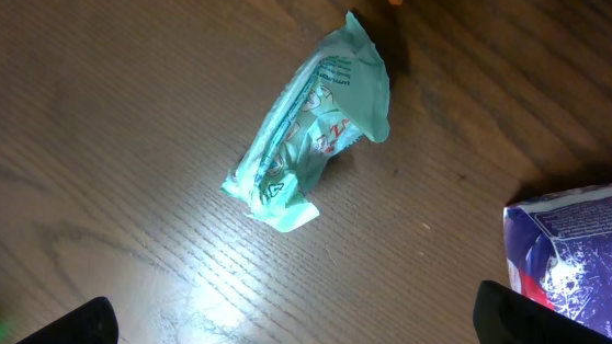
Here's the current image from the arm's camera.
The arm's lateral step to align the jaws with the package at (571, 229) is 0.131 metres to the right.
The alignment correction needed for the green packet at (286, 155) in the gripper's own frame is 0.000 metres to the right and 0.013 metres up.
